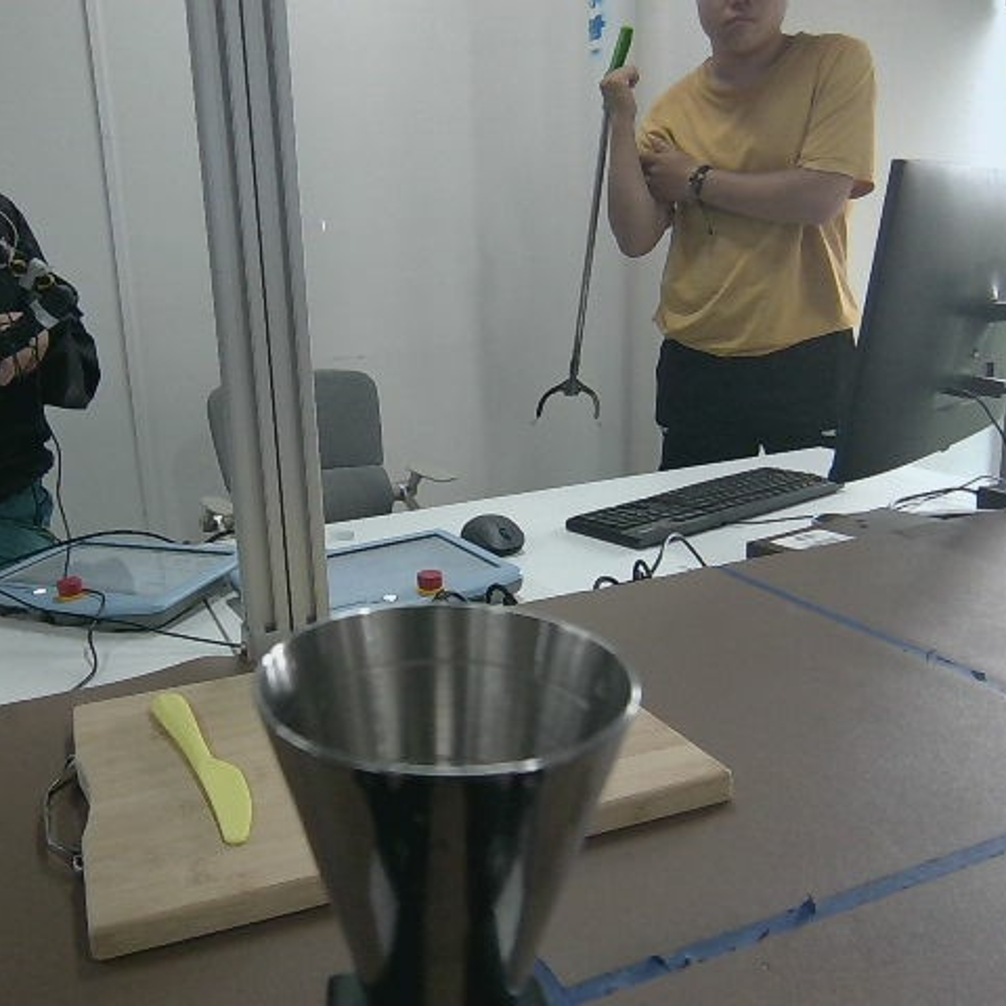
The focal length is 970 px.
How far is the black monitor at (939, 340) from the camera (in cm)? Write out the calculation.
Real size ≈ 31.2 cm
Endpoints: (916, 460), (974, 166)
Size in pixels = √((974 − 916)² + (460 − 166)²) = 300 px
Distance from the camera = focal length × real size / size in pixels = 970 × 31.2 / 300 = 100.9 cm
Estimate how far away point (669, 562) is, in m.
1.214
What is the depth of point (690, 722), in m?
0.605
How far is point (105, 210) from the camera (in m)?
2.410
